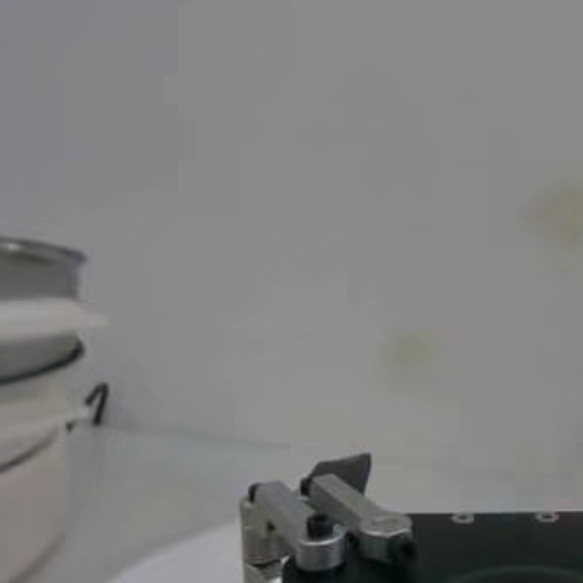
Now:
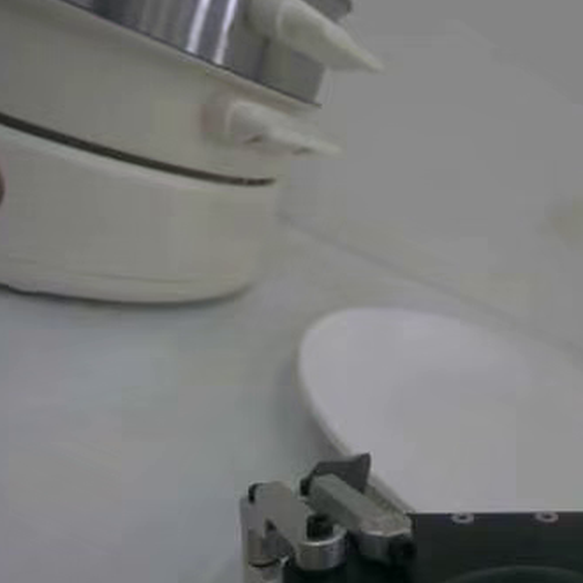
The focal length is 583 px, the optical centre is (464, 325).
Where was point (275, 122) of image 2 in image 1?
out of view
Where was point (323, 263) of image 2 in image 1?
[163, 475]
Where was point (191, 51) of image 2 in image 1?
out of view
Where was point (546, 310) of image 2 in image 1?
[415, 446]
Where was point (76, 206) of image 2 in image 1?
out of view
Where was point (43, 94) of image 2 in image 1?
out of view
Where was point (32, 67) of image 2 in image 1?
out of view
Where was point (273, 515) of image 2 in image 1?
on the gripper
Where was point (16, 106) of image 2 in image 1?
out of view
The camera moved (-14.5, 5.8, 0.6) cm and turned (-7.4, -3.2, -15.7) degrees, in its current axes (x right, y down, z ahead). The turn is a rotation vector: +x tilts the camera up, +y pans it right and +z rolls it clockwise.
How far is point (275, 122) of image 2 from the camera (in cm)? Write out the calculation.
In image 1: out of view, so can't triangulate
Estimated depth ≈ 32.6 cm
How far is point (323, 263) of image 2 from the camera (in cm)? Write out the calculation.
In image 1: (163, 475)
Lens distortion: small
Corrected for the turn = (163, 475) rotated by (7.4, 3.2, 15.7) degrees = (189, 317)
Parallax in x = 189 - 323 = -134 px
Pixels from centre = 189 - 464 = -275 px
Depth = (focal length × move right - pixels from centre × move ahead) / parallax = (583 × (-14.5) - (-275) × 0.6) / (-134) = (-8453.5 - (-165)) / (-134) = -8288.5 / (-134) = 61.9 cm
